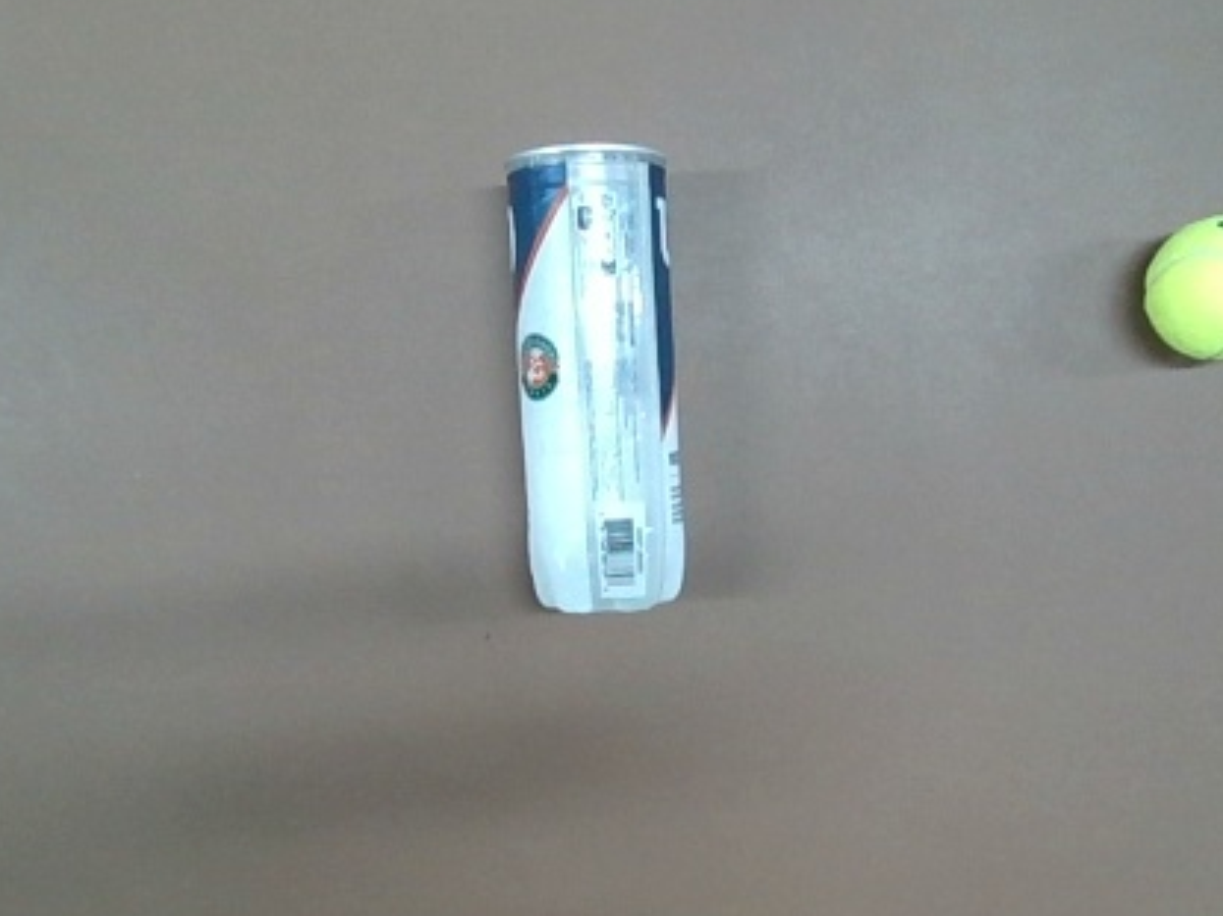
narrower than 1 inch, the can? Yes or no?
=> no
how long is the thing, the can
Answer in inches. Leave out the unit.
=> 8.3
